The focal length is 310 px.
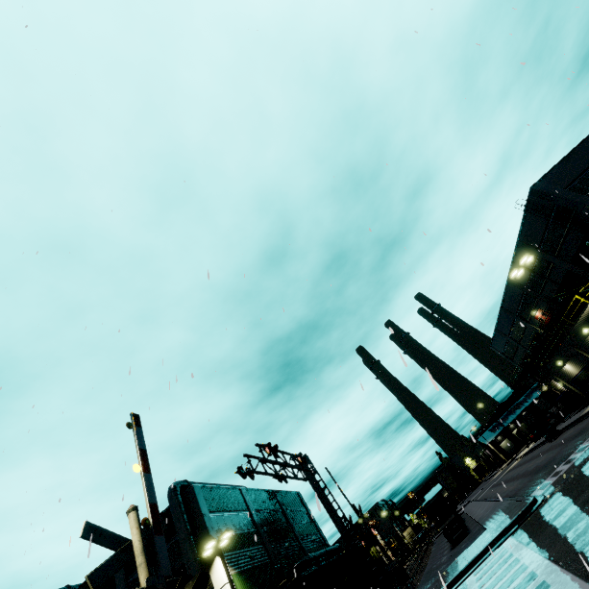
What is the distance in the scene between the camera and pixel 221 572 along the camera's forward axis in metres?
22.4

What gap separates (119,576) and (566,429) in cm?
4509

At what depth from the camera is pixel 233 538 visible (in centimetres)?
2646

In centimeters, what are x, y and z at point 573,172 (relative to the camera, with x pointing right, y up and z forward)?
(2646, 1156, 2943)

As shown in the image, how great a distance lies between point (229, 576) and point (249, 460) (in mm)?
13386

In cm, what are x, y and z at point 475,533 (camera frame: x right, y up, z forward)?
(1528, -2030, 2601)

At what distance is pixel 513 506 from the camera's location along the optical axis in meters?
18.1

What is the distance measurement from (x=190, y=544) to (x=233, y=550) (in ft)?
14.1

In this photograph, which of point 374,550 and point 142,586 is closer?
point 142,586

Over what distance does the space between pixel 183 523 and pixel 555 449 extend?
32632 millimetres

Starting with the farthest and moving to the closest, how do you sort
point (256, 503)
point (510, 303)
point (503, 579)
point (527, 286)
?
point (510, 303) > point (527, 286) > point (256, 503) > point (503, 579)

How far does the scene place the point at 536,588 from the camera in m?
7.84

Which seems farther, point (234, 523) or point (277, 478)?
point (234, 523)

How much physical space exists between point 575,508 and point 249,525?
93.2ft

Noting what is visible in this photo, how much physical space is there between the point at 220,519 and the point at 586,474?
26.6 metres

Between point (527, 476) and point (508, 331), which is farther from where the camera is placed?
point (508, 331)

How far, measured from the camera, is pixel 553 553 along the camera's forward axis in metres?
8.78

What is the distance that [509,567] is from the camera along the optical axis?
35.6 feet

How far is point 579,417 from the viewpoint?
2988 centimetres

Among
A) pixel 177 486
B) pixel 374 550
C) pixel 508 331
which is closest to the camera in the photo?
pixel 177 486

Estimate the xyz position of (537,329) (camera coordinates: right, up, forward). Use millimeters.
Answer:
(35320, -5088, 44883)

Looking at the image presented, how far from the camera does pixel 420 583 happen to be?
78.5 ft

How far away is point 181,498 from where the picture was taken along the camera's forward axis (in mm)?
25877
